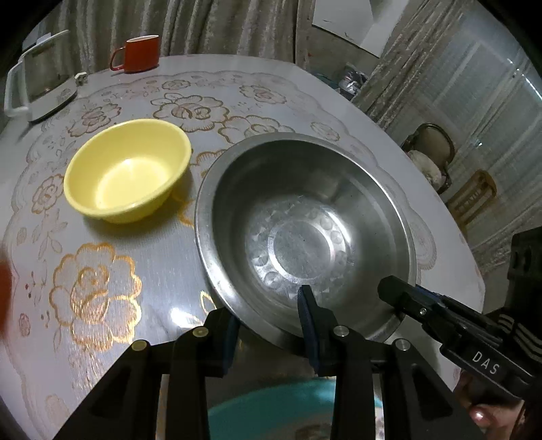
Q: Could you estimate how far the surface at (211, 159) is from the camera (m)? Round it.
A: 0.21
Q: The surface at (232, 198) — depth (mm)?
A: 151
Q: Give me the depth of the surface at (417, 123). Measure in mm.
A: 1513
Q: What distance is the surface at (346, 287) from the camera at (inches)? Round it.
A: 7
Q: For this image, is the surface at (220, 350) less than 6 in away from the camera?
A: Yep
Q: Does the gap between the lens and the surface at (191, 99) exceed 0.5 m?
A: Nope
